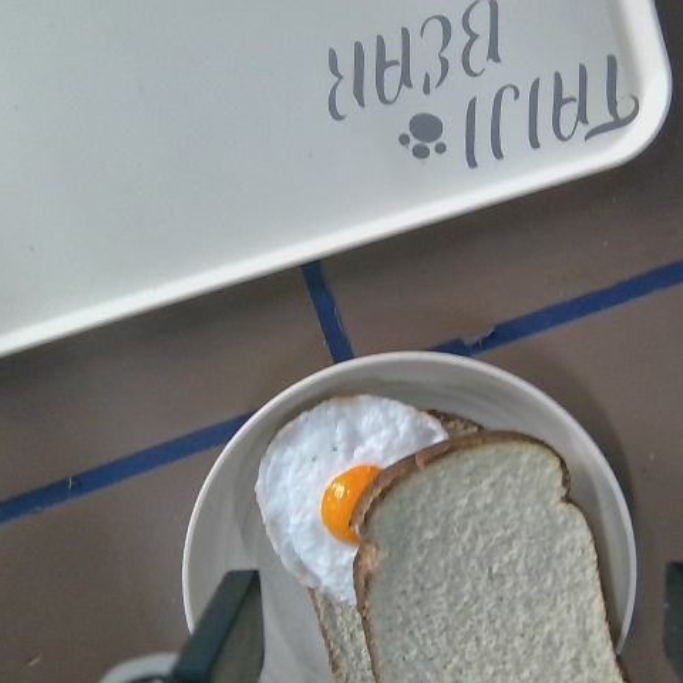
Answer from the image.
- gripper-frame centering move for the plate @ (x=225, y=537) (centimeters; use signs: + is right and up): -9, -4
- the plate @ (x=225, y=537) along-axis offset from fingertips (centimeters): 13
